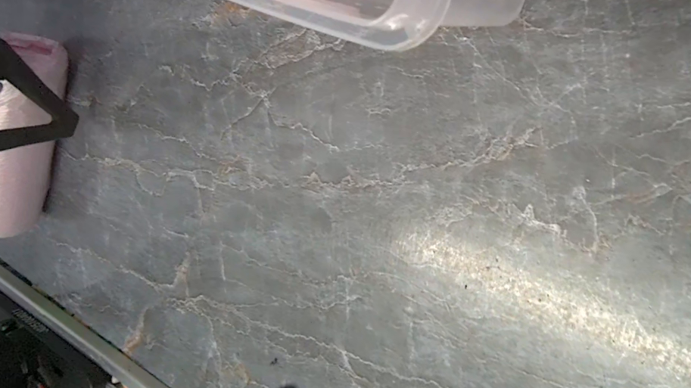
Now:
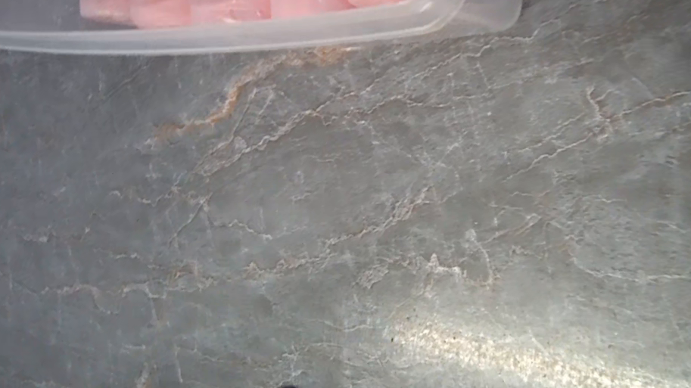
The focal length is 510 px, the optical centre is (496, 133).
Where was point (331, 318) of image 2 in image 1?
[398, 250]
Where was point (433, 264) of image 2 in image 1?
[527, 216]
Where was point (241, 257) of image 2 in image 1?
[301, 164]
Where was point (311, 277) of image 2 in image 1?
[380, 201]
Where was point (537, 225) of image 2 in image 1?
[666, 197]
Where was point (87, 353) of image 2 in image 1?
[126, 230]
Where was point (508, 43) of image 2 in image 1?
out of view
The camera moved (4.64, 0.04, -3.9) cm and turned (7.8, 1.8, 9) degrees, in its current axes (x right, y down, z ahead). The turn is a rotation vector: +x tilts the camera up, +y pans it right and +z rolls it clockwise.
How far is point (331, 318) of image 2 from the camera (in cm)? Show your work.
Match in image 1: (398, 250)
Lens distortion: small, but non-square pixels can throw off triangulation
Depth ≈ 28.3 cm
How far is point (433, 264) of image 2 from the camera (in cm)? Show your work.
Match in image 1: (527, 216)
Lens distortion: small, but non-square pixels can throw off triangulation
Depth ≈ 25.8 cm
